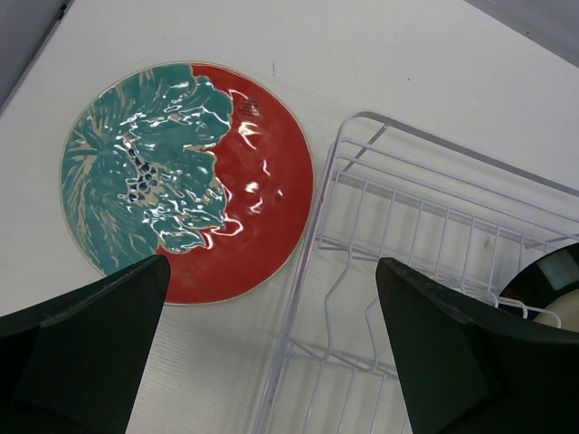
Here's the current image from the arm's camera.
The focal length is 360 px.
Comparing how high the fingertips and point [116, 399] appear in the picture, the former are higher.
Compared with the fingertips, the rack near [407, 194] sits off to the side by 0.130 meters right.
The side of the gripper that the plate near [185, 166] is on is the left.
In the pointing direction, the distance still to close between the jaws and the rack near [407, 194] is 0.171 meters.
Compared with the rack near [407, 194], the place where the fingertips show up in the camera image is lower.
